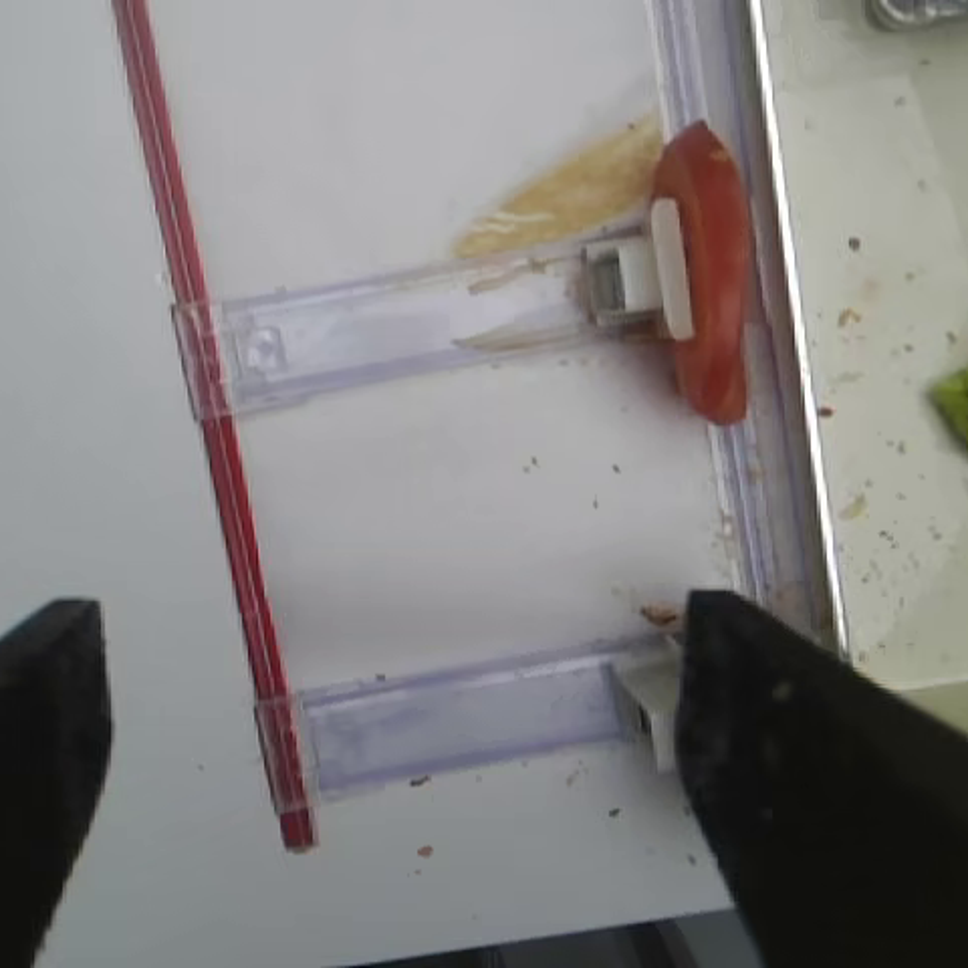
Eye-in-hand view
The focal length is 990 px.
how much left or right till im lined up with the tomato slice at (x=696, y=172)
Tell me briefly.
Answer:
Just about 85 millimetres to the right.
Report the distance the tomato slice at (x=696, y=172) lies ahead of the fingertips along the gripper's heading. Tell me briefly.
Answer:
174 millimetres.
